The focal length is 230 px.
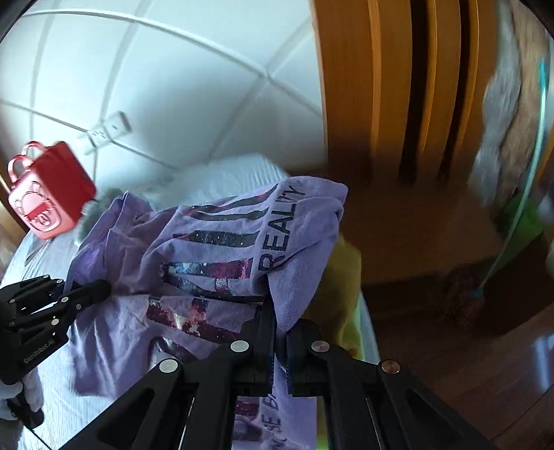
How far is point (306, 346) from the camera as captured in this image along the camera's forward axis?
0.080 m

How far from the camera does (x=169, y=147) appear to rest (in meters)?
0.644

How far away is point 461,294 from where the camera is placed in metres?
0.732

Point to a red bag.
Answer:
[50,190]

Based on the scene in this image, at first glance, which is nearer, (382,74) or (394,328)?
(382,74)

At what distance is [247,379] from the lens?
2.55 inches

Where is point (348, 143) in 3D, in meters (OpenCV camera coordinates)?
(0.181, -0.212, 0.542)

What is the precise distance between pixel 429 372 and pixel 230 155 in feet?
3.690

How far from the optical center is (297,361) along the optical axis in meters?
0.072

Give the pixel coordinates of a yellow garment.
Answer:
(339, 287)

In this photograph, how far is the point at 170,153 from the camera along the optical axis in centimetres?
66.2

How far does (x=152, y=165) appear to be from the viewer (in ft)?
2.249

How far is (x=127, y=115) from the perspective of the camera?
0.536 metres

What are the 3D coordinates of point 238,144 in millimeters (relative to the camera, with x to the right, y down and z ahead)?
(-115, -246, 663)

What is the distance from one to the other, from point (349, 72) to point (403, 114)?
0.159m

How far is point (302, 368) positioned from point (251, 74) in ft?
2.064

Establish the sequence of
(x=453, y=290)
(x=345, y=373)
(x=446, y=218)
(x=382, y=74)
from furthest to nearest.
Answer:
(x=453, y=290), (x=446, y=218), (x=382, y=74), (x=345, y=373)

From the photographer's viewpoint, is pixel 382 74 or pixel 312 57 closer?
pixel 382 74

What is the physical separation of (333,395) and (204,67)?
2.181 ft
